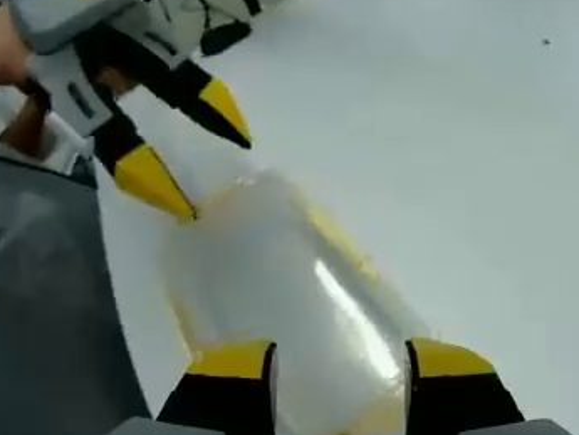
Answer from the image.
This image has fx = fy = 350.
> Depth to pixel <333, 93>, please. (Unit: m) Digits only.
0.394
> I need to know if pixel <225, 301> is closer than 0.6 meters to the camera.
Yes.
> Pixel <568, 192> closer than 0.11 meters to the lens?
No.
> depth from camera for pixel <541, 14>
(Unit: m) Digits only.
0.369
> I need to know which of pixel <314, 52> and pixel <326, 388> is farther from the camera.
pixel <314, 52>
> So how far away from us is pixel <155, 259> in this picture (m)? Digits only.
0.338
